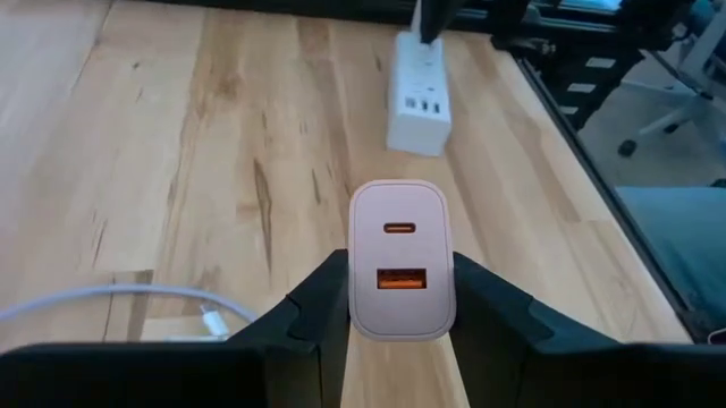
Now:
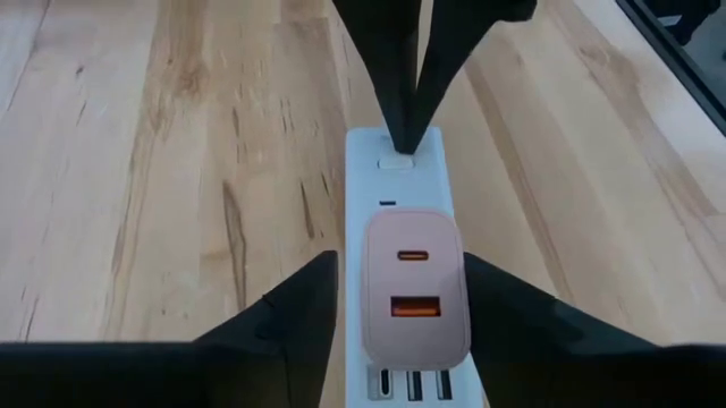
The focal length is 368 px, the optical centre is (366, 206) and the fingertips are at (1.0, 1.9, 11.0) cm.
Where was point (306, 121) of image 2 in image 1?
[316, 129]
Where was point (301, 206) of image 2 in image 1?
[312, 183]
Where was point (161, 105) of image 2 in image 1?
[205, 101]
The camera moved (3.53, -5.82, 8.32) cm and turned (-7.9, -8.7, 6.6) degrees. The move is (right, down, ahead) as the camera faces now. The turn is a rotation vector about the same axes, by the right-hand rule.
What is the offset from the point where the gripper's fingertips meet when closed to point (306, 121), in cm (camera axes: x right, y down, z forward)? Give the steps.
Match in image 1: (316, 129)
Lens distortion: small
With the camera's turn undone = (316, 129) rotated by (7.9, 8.7, -6.6) degrees = (360, 79)
Disparity in x = 360 - 306 = 54 px
Pixels from centre = 360 - 366 = -6 px
Depth = (focal length * move right - pixels from centre * move ahead) / disparity = (368 * 3.53 - (-6) * 8.32) / 54 = (1299.04 - (-49.92)) / 54 = 1348.96 / 54 = 25.0 cm
Right of the camera = (x - centre x) * depth / focal length = (306 - 366) * 25.0 / 368 = -4.1 cm
Down from the camera = (y - centre y) * depth / focal length = (121 - 206) * 25.0 / 368 = -5.8 cm
Offset = (right, down, depth) - fingertips = (-4.1, -5.8, 25.0) - (1.0, 1.9, 11.0) = (-5.1, -7.7, 14.0) cm
Between the fingers? no
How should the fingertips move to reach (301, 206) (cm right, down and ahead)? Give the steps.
Match in image 1: (312, 183)
Lens distortion: small
With the camera's turn undone = (312, 183) rotated by (7.9, 8.7, -6.6) degrees = (363, 135)
Disparity in y = 135 - 206 = -71 px
Pixels from centre = 135 - 206 = -71 px
Depth = (focal length * move down - pixels from centre * move ahead) / disparity = (368 * (-5.82) - (-71) * 8.32) / (-71) = (-2141.76 - (-590.72)) / (-71) = -1551.04 / (-71) = 21.8 cm
Right of the camera = (x - centre x) * depth / focal length = (301 - 366) * 21.8 / 368 = -3.9 cm
Down from the camera = (y - centre y) * depth / focal length = (206 - 206) * 21.8 / 368 = 0.0 cm
Offset = (right, down, depth) - fingertips = (-3.9, 0.0, 21.8) - (1.0, 1.9, 11.0) = (-4.9, -1.9, 10.8) cm
Between the fingers? no
